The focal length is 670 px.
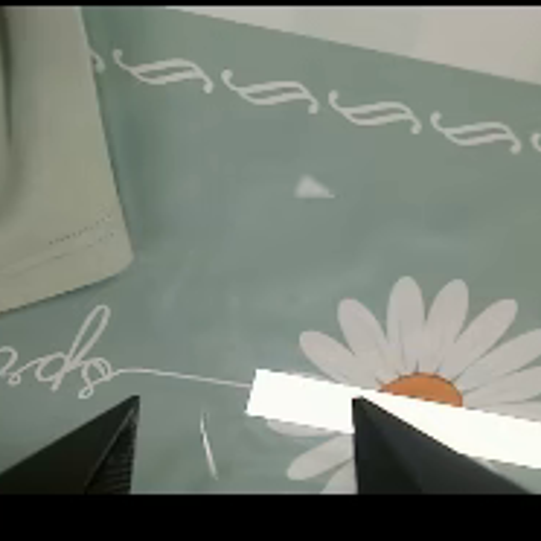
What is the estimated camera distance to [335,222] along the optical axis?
240 millimetres

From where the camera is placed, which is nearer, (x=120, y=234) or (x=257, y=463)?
(x=120, y=234)

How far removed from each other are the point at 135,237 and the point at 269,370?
76mm

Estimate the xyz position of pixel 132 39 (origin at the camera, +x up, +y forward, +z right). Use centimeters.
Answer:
(7.3, 21.1, -4.4)

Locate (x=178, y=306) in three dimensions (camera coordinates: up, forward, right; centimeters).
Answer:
(-1.4, 25.4, -3.5)

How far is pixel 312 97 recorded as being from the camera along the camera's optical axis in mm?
221

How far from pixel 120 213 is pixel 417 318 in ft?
0.39

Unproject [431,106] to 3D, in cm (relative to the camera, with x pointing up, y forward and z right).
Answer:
(5.4, 22.4, 5.3)

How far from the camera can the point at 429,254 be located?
0.25m

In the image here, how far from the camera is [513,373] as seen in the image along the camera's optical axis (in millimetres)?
269

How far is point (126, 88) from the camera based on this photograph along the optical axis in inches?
8.57

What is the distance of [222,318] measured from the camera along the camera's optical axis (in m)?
0.26

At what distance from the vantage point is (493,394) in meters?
0.27

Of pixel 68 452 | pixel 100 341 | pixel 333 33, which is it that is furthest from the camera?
pixel 100 341

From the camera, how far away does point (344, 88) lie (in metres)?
0.22

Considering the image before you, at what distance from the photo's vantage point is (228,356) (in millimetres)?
264

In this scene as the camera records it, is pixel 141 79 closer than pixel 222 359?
Yes

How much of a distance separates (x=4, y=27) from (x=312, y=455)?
0.20 meters

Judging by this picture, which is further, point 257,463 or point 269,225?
point 257,463

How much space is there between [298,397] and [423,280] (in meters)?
0.07

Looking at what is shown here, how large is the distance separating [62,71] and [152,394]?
5.11 inches

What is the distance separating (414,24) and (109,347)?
0.16 metres

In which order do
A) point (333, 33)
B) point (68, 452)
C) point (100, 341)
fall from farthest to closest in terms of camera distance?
point (100, 341) > point (333, 33) > point (68, 452)
